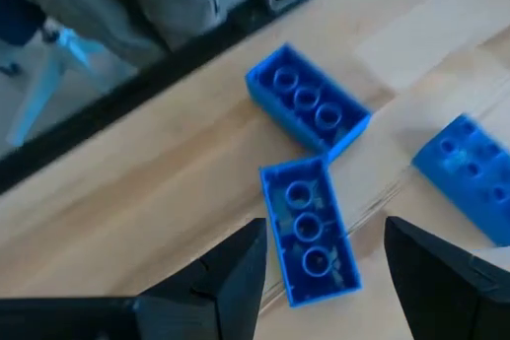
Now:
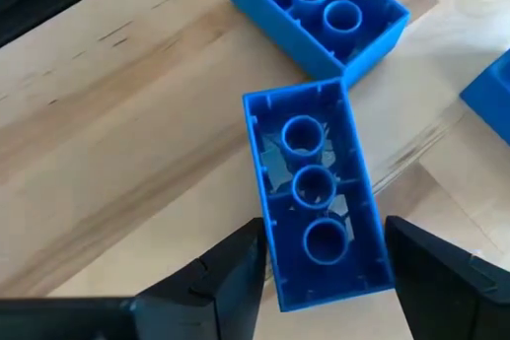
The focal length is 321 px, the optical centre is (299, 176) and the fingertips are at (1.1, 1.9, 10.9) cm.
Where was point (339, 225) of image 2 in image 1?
[325, 251]
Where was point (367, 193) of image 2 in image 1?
[341, 230]
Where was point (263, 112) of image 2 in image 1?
[273, 180]
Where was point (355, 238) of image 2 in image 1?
[336, 258]
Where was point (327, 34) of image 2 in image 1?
[318, 127]
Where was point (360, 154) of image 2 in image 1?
[336, 204]
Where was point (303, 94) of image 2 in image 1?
[298, 167]
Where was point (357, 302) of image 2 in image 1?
[338, 301]
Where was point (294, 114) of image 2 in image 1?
[293, 180]
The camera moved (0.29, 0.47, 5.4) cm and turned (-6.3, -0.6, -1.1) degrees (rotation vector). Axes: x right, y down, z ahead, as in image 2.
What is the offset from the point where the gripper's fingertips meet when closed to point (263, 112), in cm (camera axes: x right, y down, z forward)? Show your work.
Same point in image 1: (273, 180)
Lens distortion: small
With the camera's turn undone = (273, 180) rotated by (6.3, 0.6, 1.1) degrees = (277, 144)
Shift in y = 144 − 112 = 32 px
Pixels from centre = 144 − 176 = -32 px
Depth = (focal length × move down − pixels from centre × move ahead) ÷ shift = (321 × 0.47 − (-32) × 5.4) ÷ 32 = (150.87 − (-172.8)) ÷ 32 = 323.67 ÷ 32 = 10.1 cm
Right of the camera = (x − centre x) × depth ÷ focal length = (263 − 299) × 10.1 ÷ 321 = -1.1 cm
Down from the camera = (y − centre y) × depth ÷ focal length = (112 − 176) × 10.1 ÷ 321 = -2.0 cm
Offset = (right, down, depth) − fingertips = (-1.1, -2.0, 10.1) − (1.1, 1.9, 10.9) = (-2.2, -3.9, -0.8) cm
If I closed now, would that point be between the fingertips? no
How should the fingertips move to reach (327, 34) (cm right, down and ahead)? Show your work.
Same point in image 1: (318, 127)
Lens distortion: small
With the camera's turn undone = (318, 127) rotated by (6.3, 0.6, 1.1) degrees = (323, 90)
Shift in y = 90 − 34 = 56 px
Pixels from centre = 90 − 176 = -86 px
Depth = (focal length × move down − pixels from centre × move ahead) ÷ shift = (321 × 0.47 − (-86) × 5.4) ÷ 56 = (150.87 − (-464.4)) ÷ 56 = 615.27 ÷ 56 = 11.0 cm
Right of the camera = (x − centre x) × depth ÷ focal length = (327 − 299) × 11.0 ÷ 321 = 1.0 cm
Down from the camera = (y − centre y) × depth ÷ focal length = (34 − 176) × 11.0 ÷ 321 = -4.9 cm
Offset = (right, down, depth) − fingertips = (1.0, -4.9, 11.0) − (1.1, 1.9, 10.9) = (-0.1, -6.8, 0.1) cm
If I closed now, would that point be between the fingertips? no
